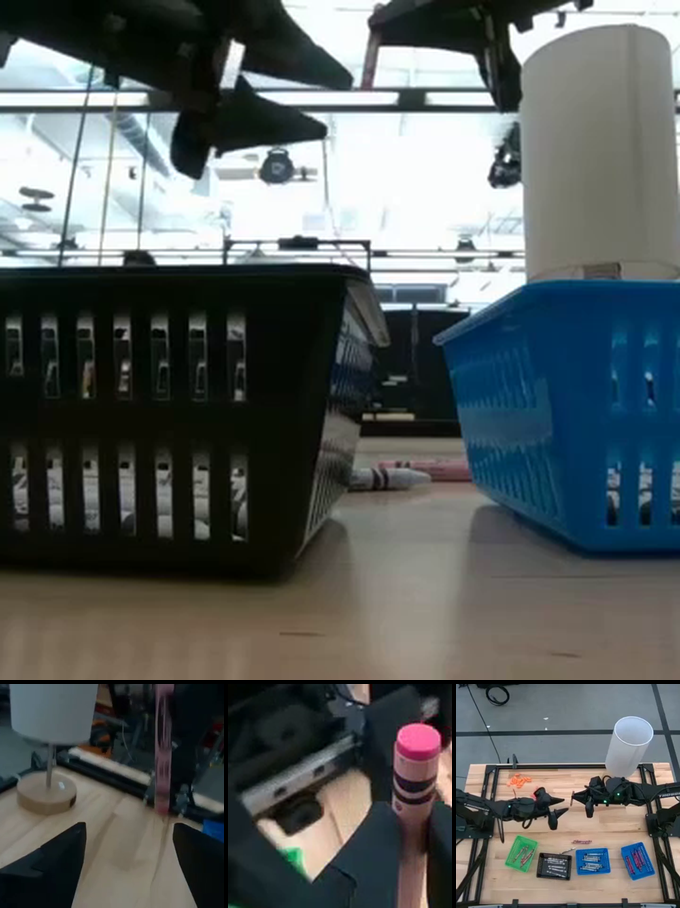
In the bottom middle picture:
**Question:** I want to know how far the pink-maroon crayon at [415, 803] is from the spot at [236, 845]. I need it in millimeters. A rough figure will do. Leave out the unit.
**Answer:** 92

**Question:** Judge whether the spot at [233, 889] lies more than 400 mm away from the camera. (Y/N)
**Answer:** N

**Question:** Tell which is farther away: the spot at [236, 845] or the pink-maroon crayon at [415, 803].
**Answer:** spot at [236, 845]

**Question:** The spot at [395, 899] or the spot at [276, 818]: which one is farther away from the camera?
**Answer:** spot at [276, 818]

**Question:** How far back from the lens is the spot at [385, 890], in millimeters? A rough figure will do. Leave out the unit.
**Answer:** 68

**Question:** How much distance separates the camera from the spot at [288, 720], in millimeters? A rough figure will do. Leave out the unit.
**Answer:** 206

